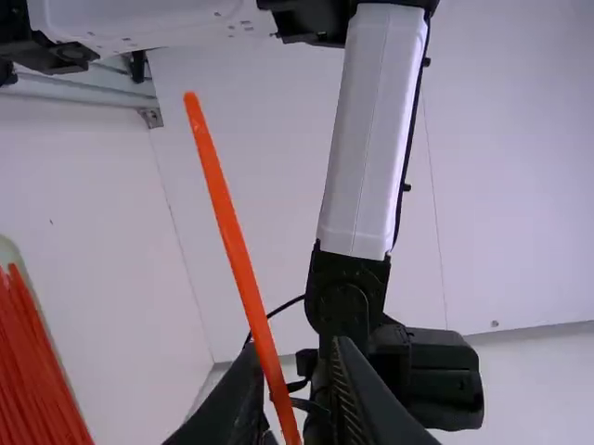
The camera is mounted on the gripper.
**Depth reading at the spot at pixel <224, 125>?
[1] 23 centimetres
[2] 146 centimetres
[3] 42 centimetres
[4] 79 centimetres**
4

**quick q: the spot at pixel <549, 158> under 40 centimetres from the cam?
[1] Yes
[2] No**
2

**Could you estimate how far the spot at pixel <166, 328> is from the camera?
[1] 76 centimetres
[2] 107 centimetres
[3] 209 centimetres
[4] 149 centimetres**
1

